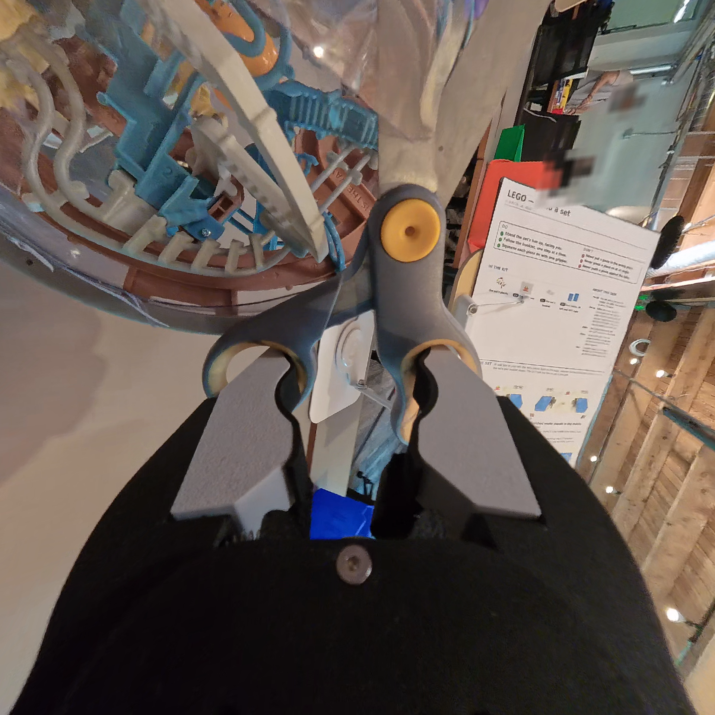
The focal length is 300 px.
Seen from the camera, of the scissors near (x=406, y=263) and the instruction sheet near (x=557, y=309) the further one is the instruction sheet.
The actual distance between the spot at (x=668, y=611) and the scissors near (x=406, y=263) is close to five thousand two hundred fifty-two millimetres.
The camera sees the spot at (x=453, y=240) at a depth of three thousand four hundred thirteen millimetres.
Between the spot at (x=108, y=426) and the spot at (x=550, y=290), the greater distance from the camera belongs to the spot at (x=550, y=290).
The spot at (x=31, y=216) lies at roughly ninety-one millimetres from the camera.
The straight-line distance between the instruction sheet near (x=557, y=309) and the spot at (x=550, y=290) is thirty millimetres.
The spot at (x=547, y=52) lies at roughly two thousand eight hundred nineteen millimetres from the camera.
